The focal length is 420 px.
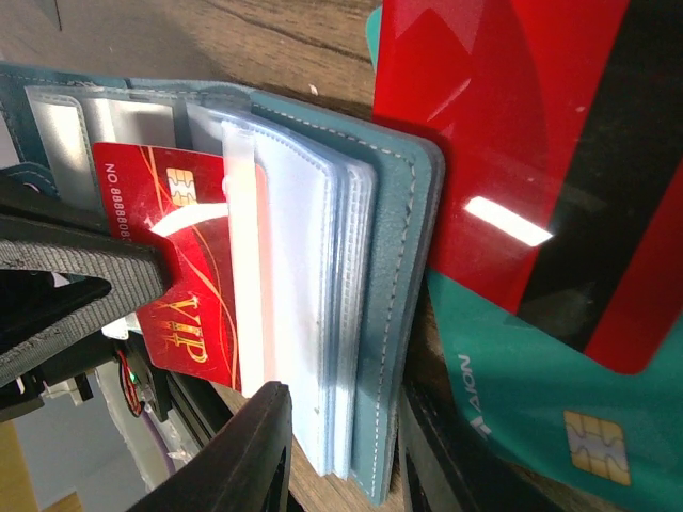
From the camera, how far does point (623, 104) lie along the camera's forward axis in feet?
0.16

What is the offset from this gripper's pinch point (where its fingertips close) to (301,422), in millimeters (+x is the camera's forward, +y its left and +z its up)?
(22, 12, -13)

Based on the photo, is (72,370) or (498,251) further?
(72,370)

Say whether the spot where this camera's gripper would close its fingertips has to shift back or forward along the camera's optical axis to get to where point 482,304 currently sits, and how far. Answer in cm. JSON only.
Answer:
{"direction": "back", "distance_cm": 2.3}

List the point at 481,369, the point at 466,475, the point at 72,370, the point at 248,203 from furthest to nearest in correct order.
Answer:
the point at 72,370 > the point at 248,203 > the point at 481,369 > the point at 466,475

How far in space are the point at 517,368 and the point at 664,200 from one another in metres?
0.04

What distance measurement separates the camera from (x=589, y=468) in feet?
0.22

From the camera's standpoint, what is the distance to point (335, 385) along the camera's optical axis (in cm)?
9.9

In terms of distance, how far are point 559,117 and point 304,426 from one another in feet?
0.32

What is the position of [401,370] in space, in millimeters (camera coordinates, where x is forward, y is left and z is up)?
(88, -13, -24)

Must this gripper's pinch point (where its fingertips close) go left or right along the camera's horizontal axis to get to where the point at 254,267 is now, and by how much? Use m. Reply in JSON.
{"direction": "left", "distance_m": 0.023}

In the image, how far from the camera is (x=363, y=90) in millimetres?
79

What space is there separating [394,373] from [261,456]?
32mm

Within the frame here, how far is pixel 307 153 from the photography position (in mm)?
76

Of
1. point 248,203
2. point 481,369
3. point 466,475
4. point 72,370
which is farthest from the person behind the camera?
point 72,370

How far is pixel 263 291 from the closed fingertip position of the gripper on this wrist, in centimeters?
3.5

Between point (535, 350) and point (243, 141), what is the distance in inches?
2.79

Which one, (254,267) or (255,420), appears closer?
(255,420)

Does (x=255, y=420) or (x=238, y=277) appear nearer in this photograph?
(x=255, y=420)

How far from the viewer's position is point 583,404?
64 mm

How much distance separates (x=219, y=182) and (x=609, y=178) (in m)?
0.08

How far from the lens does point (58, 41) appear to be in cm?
23.7

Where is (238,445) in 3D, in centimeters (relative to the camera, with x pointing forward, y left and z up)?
(6.4, 1.6, -2.9)

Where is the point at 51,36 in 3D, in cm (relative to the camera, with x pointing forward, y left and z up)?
(24.5, 17.1, 13.0)

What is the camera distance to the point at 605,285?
2.20 inches

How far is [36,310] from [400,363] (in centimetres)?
12.2

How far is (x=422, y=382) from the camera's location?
0.306 ft
